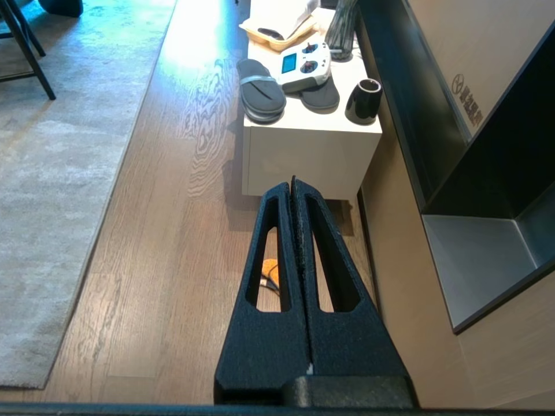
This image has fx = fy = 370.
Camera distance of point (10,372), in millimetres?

916 millimetres

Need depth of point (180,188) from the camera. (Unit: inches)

53.6 inches

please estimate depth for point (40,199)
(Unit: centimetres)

126.6 centimetres

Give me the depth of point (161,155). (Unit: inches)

57.1 inches

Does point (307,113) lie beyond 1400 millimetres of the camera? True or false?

False

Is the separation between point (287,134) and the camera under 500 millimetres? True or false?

False

